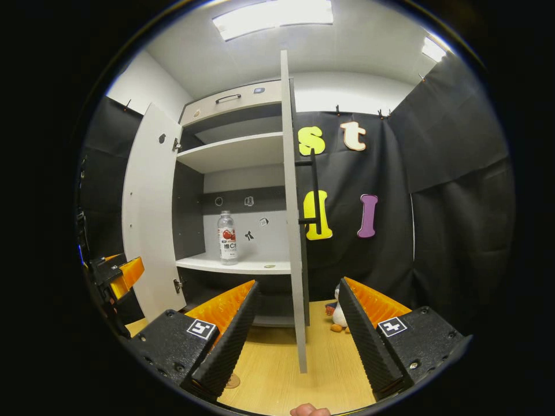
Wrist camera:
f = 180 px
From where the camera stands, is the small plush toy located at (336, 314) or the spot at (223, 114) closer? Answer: The small plush toy located at (336, 314)
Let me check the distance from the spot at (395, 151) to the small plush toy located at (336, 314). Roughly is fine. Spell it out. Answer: One hundred sixteen centimetres
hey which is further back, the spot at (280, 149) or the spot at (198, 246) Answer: The spot at (198, 246)
